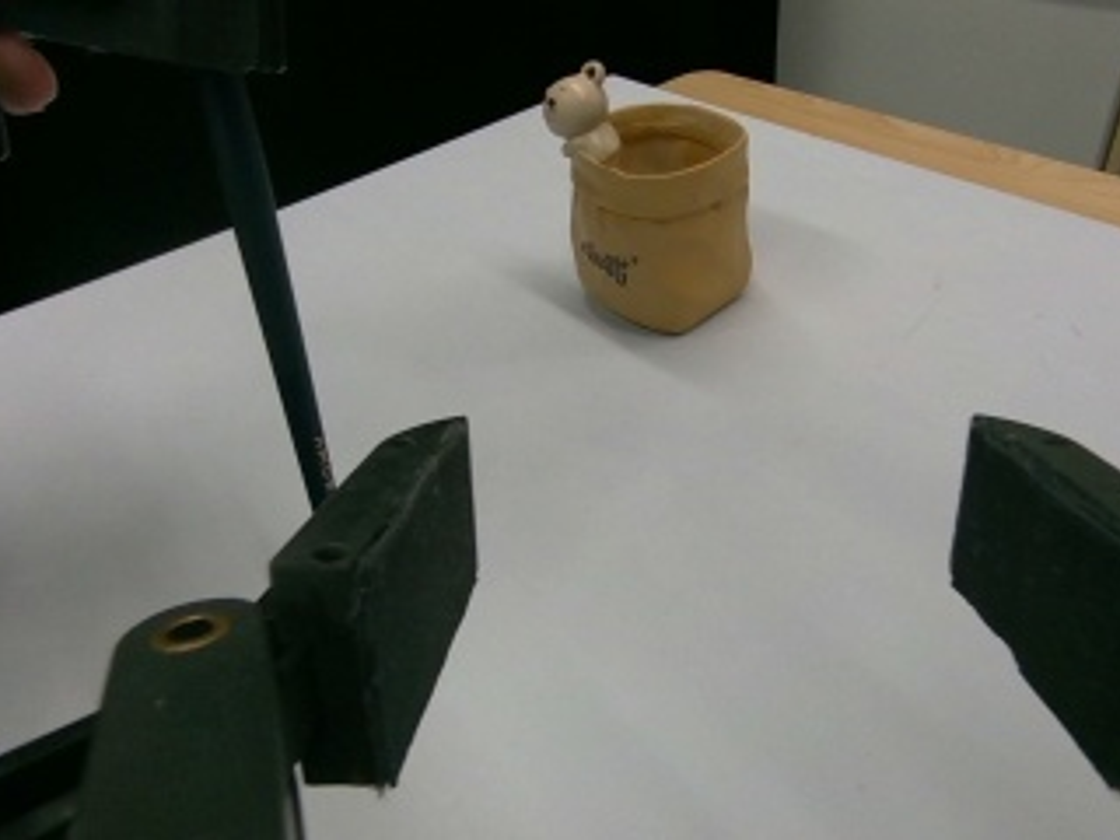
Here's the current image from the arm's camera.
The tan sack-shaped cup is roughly 7.3 cm across.
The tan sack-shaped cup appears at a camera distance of 30.4 cm.
